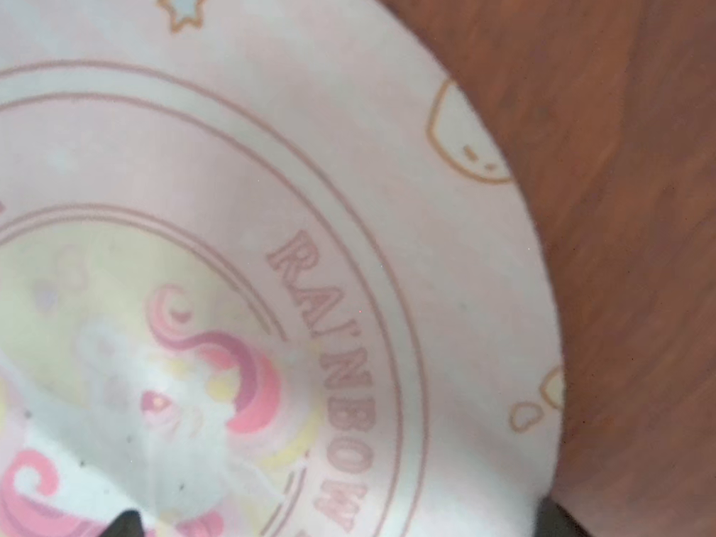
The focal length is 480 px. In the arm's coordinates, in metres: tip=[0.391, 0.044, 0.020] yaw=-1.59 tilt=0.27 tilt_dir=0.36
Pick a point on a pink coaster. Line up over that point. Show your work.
Pink coaster: at (123, 243)
Where the gripper would land: (345, 509)
Offset right in the image ≈ -0.041 m
Offset up in the image ≈ 0.051 m
Image right, in the arm's axes = (cos(yaw), sin(yaw)) = (cos(-1.59), sin(-1.59)) = (-0.019, -1.000)
Image up, in the arm's axes = (-sin(yaw), cos(yaw)) = (1.000, -0.019)
Move = offset right × image right + offset up × image up = -0.041 × (-0.019, -1.000) + 0.051 × (1.000, -0.019) = (0.052, 0.040) m
Target = tip + move = (0.391, 0.044) + (0.052, 0.040) = (0.443, 0.084) m
Length of the move = √(0.052² + 0.040²) = 0.066 m
Lined up before moving (within 0.02 m)? 0.066 ≥ 0.02, so no
